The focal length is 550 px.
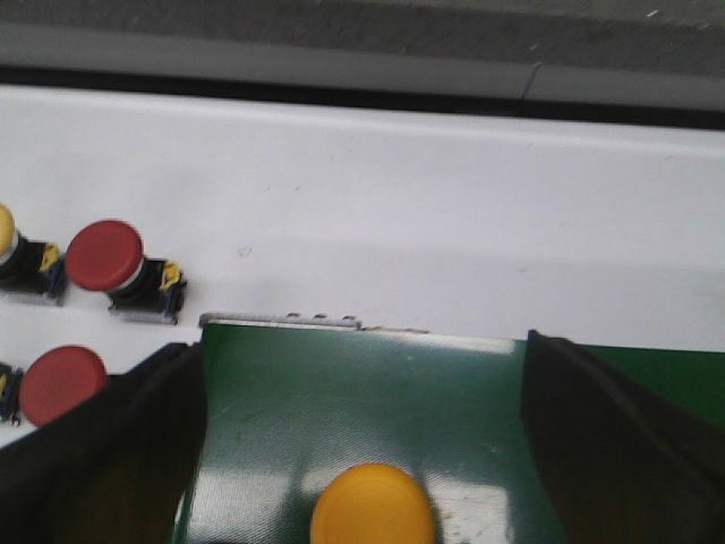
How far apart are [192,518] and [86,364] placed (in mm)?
83

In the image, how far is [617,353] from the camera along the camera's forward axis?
0.263 metres

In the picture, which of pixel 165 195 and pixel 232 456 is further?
pixel 165 195

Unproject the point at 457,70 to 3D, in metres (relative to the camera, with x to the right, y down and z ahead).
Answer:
(0.062, -0.117, 0.372)

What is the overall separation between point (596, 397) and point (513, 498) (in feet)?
0.574

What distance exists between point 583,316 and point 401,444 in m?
0.158

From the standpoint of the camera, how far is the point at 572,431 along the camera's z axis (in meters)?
0.096

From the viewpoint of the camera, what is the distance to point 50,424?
0.074 meters

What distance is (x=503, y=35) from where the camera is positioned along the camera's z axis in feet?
1.082

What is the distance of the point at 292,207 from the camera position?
37.3 centimetres

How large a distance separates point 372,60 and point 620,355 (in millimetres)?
233

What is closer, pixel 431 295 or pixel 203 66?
pixel 431 295

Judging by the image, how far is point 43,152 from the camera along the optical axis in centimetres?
38.7

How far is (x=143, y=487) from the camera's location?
0.276 feet

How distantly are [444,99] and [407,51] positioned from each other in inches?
2.60

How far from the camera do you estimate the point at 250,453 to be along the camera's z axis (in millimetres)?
246

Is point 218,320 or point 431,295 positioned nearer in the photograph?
point 218,320

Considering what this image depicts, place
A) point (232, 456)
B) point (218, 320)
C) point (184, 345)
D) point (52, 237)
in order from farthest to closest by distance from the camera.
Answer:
point (52, 237) > point (218, 320) > point (232, 456) > point (184, 345)

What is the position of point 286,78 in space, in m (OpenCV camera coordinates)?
(-0.055, -0.120, 0.397)

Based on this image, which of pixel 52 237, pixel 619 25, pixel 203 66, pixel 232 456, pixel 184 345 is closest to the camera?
pixel 184 345

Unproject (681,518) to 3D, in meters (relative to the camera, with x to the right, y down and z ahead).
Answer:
(0.039, 0.033, 0.068)

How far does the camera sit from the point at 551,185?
15.03 inches

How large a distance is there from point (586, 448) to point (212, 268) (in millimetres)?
294
